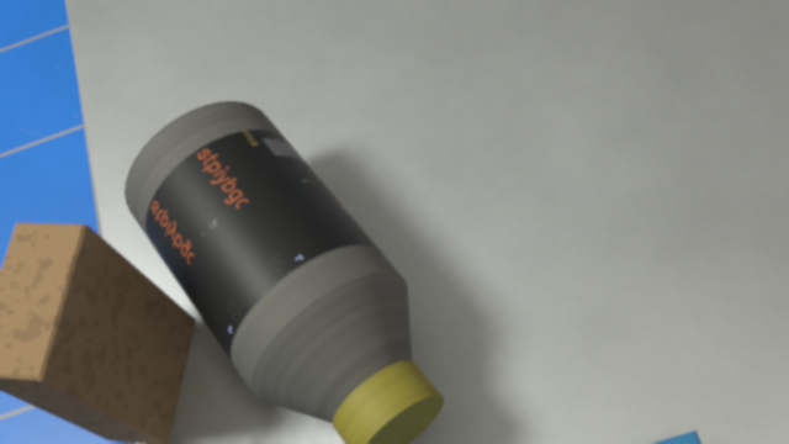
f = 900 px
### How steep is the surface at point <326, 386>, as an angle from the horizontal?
About 45 degrees.

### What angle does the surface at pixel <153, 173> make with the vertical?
About 63 degrees.

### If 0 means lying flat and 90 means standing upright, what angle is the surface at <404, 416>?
About 89 degrees.

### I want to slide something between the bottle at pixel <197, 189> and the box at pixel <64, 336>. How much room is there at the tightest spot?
About 5 mm.

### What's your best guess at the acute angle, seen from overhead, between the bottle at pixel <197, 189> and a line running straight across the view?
About 53 degrees.

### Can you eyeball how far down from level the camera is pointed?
About 62 degrees.

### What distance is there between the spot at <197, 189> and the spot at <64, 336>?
About 59 mm.

